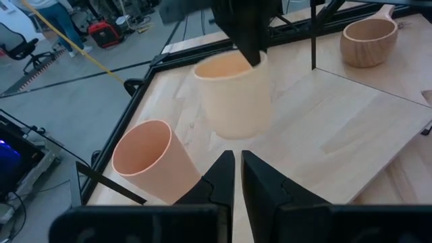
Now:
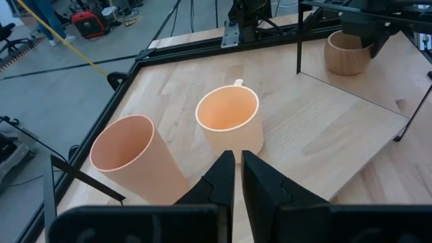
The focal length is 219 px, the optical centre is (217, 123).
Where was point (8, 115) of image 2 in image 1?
[35, 125]
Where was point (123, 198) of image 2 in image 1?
[145, 201]
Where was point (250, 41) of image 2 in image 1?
[262, 40]
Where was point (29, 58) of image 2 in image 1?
[51, 70]
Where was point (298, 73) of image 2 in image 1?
[313, 69]
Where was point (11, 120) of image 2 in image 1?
[38, 129]
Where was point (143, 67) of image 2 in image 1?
[157, 72]
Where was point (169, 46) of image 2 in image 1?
[182, 50]
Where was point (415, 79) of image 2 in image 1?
out of view
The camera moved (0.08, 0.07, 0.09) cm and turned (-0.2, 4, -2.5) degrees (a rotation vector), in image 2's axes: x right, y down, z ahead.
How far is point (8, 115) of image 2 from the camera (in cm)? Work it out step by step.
Same point in image 1: (35, 125)
Lens distortion: small
With the camera's turn undone = (35, 125) rotated by (0.2, -4, 2.5) degrees = (8, 116)
Parallax in y = 116 - 115 = 1 px, too small to triangulate
Estimated depth ≈ 257.2 cm
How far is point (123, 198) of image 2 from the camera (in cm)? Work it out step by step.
Same point in image 1: (145, 201)
Lens distortion: small
With the camera's turn undone = (145, 201) rotated by (0.2, -4, 2.5) degrees = (124, 199)
Parallax in x = 124 - 123 = 1 px, too small to triangulate
Estimated depth ≈ 34.2 cm
